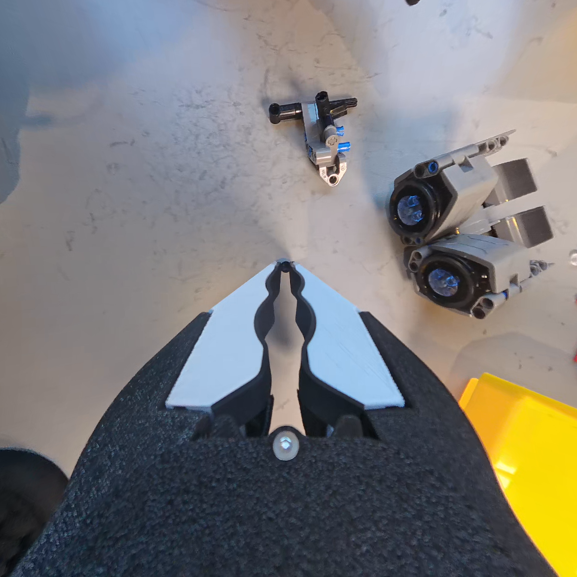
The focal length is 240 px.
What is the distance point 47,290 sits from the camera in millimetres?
155

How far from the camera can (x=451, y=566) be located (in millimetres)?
37

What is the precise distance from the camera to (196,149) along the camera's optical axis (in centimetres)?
15.2

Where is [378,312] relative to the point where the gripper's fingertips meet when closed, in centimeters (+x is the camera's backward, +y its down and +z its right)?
(-0.9, 3.0, 6.0)

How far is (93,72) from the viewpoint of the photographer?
14.7cm

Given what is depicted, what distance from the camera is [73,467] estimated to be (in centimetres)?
16.2

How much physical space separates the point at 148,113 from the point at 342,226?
14.0 centimetres

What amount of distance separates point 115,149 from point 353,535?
0.676 feet

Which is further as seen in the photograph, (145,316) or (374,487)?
(145,316)

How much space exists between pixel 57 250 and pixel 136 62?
0.126m

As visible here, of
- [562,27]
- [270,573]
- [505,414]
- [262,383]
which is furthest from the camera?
[562,27]

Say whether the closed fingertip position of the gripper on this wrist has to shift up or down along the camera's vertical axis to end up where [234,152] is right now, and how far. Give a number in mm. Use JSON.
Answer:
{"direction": "up", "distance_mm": 72}

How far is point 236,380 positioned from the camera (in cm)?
6.9

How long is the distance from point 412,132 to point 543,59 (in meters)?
0.093

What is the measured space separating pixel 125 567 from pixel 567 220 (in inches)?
10.15

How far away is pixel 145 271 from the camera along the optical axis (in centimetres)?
15.6

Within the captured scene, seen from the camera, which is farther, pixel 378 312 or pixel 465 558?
pixel 378 312

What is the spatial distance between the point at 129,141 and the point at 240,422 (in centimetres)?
17.5

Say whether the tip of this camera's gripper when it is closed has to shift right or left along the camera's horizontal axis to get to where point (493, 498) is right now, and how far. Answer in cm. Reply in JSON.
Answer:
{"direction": "right", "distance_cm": 4.0}

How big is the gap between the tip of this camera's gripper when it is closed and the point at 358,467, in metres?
0.117

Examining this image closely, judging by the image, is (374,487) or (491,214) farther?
(491,214)

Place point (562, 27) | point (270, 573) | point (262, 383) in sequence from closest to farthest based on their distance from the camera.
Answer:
point (270, 573), point (262, 383), point (562, 27)

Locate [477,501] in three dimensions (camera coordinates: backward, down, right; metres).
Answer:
(-0.047, 0.041, 0.037)

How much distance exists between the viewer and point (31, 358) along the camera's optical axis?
0.157 metres

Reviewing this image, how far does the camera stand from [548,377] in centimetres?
16.6

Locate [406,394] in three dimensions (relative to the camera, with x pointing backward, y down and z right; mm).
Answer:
(-66, 29, 32)

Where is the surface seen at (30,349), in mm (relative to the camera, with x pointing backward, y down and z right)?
(-157, 39, -167)
